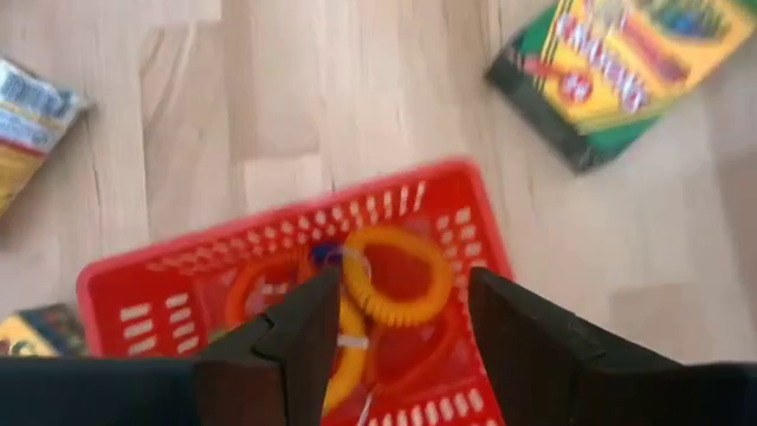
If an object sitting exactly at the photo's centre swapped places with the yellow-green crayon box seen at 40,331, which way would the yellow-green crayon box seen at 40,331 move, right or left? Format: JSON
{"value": "right"}
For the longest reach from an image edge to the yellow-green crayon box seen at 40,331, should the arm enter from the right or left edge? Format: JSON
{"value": "right"}
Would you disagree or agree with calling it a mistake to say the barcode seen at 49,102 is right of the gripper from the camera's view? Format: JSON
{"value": "agree"}
